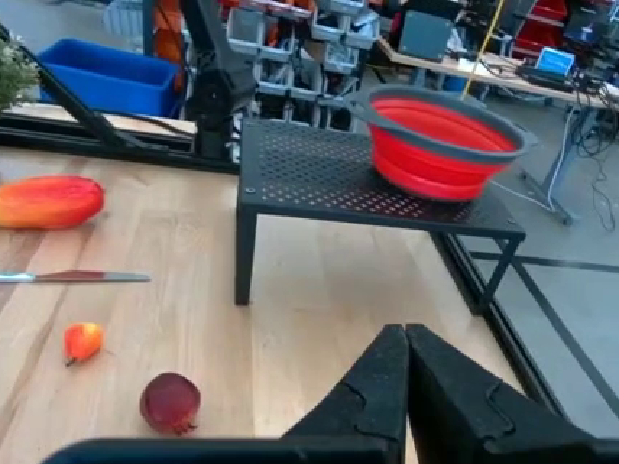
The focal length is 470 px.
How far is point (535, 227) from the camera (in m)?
2.83
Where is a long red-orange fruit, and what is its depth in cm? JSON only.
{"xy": [38, 203], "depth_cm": 51.7}
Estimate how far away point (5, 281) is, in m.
0.47
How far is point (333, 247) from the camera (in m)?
0.66
